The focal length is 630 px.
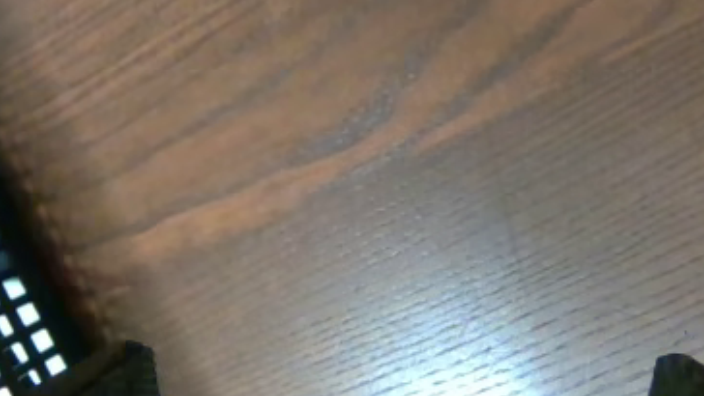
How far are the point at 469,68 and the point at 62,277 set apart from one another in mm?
200

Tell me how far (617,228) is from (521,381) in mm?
71

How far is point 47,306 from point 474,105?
0.199 meters

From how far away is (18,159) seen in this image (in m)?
0.286

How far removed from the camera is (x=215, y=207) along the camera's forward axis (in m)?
0.265

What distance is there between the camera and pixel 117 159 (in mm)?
273

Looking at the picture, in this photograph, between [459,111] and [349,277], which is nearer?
[459,111]

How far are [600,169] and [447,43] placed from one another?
72mm

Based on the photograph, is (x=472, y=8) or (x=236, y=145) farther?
(x=236, y=145)

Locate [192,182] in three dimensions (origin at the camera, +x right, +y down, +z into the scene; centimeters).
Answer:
(-6.5, -0.7, 26.5)

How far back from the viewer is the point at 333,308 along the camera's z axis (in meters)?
0.259

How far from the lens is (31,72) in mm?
276

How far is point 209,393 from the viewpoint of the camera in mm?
282

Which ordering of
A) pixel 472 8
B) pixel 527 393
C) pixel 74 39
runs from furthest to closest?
pixel 74 39 → pixel 527 393 → pixel 472 8

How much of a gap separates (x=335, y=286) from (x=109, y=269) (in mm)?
103

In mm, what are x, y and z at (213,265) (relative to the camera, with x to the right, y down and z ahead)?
(-57, 28, 270)

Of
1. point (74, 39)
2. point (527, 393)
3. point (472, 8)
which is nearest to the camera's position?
point (472, 8)

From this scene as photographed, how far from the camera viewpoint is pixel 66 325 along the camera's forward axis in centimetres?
28.5

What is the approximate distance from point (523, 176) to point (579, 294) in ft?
0.162

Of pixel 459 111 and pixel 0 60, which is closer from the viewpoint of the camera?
pixel 459 111

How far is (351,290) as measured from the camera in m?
0.256

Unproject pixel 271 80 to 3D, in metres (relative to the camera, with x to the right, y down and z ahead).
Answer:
(-0.031, -0.047, 0.248)

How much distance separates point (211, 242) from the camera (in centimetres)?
26.8
